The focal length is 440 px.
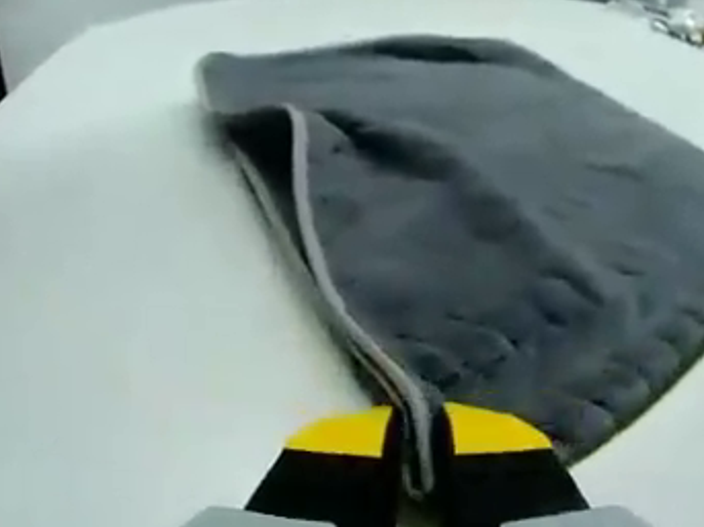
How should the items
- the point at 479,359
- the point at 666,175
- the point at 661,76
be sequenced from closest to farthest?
the point at 479,359
the point at 666,175
the point at 661,76

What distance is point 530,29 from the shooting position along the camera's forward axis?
1.954 ft

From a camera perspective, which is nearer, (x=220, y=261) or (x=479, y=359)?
(x=479, y=359)

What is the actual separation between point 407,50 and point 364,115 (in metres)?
0.182

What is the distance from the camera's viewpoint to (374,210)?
193 mm

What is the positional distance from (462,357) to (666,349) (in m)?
0.081

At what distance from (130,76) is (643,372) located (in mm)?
518

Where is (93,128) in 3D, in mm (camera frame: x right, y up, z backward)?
(-223, 105, -309)

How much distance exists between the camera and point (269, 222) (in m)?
0.204

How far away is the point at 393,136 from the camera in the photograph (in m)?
0.229

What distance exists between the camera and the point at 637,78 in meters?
0.426

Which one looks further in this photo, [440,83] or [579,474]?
[440,83]

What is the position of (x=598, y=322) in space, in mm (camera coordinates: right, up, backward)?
(90, -24, -143)

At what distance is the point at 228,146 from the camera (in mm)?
267

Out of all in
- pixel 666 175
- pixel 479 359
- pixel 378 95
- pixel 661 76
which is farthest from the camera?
pixel 661 76

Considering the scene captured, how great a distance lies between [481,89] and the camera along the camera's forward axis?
320 millimetres

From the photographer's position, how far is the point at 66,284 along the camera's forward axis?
17.4cm

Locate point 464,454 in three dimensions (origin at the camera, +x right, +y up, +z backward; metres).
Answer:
(0.022, -0.041, -0.083)

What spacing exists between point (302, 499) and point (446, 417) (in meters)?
0.043

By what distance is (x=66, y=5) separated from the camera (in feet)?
5.891

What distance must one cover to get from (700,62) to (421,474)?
3.098 feet

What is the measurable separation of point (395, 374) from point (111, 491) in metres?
0.098

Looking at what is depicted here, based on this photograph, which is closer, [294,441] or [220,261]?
[294,441]
